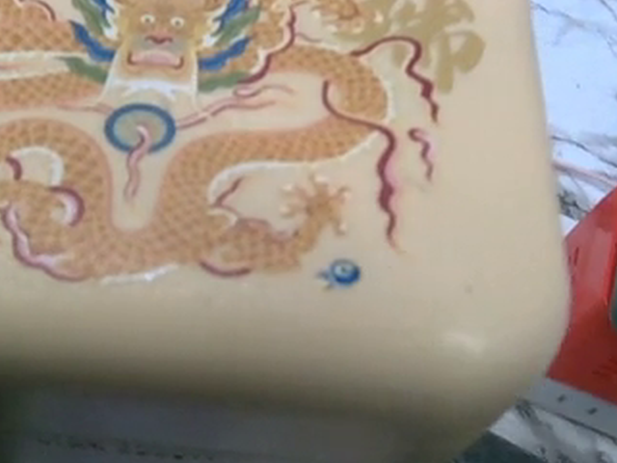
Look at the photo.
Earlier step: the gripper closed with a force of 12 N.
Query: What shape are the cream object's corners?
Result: Smoothly rounded.
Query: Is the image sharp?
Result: No, it's somewhat blurry.
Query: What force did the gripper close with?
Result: The gripper closed with a force of 12 N.
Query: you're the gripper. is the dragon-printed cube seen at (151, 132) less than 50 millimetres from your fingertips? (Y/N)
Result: N.
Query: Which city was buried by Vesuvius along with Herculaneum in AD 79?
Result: Pompeii was buried along with Herculaneum when Vesuvius erupted.
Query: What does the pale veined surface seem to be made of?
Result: Marble or a marble-look material.
